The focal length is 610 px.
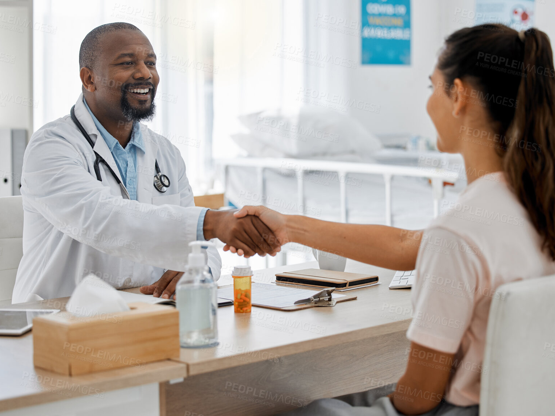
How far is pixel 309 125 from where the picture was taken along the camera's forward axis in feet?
12.6

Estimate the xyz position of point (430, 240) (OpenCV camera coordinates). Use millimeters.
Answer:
(257, 54, 1019)

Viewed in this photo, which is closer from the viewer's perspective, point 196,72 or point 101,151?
point 101,151

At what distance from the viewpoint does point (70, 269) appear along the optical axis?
5.82 ft

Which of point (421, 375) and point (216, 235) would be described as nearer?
point (421, 375)

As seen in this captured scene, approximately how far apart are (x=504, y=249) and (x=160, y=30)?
3.03m

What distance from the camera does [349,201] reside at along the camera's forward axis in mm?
3423

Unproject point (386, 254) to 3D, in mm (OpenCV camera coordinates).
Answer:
(252, 108, 1411)

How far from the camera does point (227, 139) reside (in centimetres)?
416

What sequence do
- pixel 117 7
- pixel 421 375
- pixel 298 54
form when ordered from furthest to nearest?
pixel 298 54 > pixel 117 7 > pixel 421 375

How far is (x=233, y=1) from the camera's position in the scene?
4.08 meters

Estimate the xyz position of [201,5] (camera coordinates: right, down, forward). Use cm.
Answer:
(-48, -127, 382)

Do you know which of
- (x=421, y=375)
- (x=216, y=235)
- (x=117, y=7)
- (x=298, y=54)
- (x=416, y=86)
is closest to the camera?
(x=421, y=375)

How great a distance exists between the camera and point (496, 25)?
3.66 feet

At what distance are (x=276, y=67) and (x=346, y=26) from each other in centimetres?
90

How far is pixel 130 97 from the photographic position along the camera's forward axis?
1983 millimetres

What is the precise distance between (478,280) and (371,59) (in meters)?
4.32

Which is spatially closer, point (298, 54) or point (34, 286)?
point (34, 286)

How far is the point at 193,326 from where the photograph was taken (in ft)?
3.61

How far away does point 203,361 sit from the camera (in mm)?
1025

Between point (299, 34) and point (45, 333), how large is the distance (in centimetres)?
385

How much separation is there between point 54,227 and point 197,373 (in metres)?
0.93

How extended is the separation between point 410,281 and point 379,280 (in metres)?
0.10
